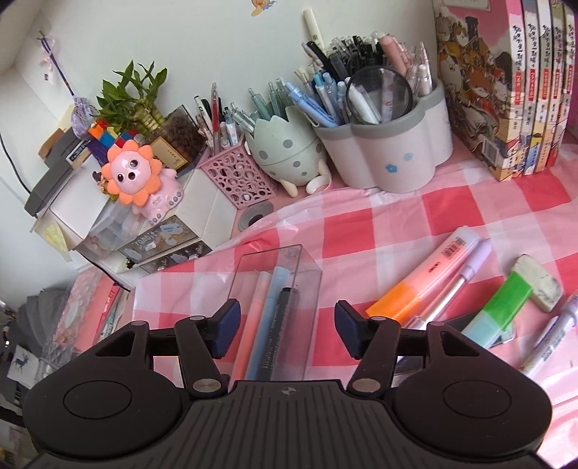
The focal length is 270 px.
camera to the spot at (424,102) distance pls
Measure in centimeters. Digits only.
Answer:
20.0
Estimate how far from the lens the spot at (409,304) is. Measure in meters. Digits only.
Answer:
0.185
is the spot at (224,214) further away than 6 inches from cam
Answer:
yes
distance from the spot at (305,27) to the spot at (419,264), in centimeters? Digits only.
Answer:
29.2
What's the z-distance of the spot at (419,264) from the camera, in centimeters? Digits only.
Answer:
21.3
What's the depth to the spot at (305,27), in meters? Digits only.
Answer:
0.245
